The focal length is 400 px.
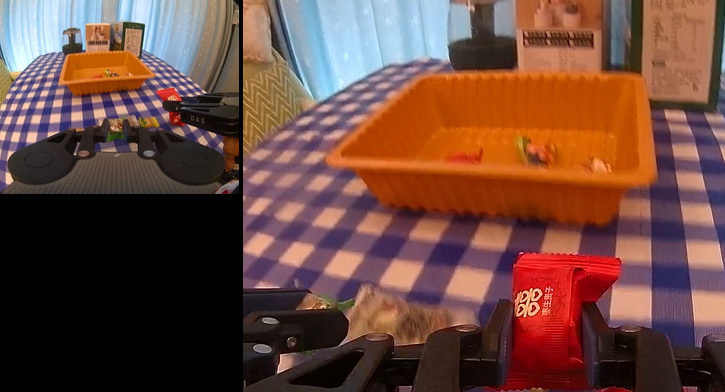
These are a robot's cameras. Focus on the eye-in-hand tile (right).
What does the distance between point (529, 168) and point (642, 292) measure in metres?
0.118

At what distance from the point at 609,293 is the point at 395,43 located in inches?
43.00

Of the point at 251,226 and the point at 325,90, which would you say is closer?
the point at 251,226

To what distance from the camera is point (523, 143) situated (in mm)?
407

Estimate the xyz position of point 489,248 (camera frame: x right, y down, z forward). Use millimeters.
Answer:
(4, 40, 316)

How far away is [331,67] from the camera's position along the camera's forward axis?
1.390m

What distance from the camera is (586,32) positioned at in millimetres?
557

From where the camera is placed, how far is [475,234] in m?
0.334

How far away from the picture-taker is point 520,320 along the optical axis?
13.0cm

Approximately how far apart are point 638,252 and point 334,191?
0.313 meters

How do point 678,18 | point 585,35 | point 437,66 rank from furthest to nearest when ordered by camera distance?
point 437,66, point 585,35, point 678,18

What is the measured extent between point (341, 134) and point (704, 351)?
21.40 inches

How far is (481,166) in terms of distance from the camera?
0.300m

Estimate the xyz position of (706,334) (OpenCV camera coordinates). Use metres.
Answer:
(0.136, 0.086, 0.216)

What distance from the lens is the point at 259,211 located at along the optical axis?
407mm

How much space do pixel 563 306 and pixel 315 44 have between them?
1542mm

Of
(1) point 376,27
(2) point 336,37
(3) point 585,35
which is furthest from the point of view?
(2) point 336,37

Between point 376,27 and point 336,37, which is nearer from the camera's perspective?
point 376,27

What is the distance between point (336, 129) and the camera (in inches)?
22.28

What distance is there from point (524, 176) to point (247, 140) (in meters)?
1.172

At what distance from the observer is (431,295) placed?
0.282m

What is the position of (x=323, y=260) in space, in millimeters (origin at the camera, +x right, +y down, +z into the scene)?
(-139, 53, 327)

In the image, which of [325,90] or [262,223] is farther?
[325,90]
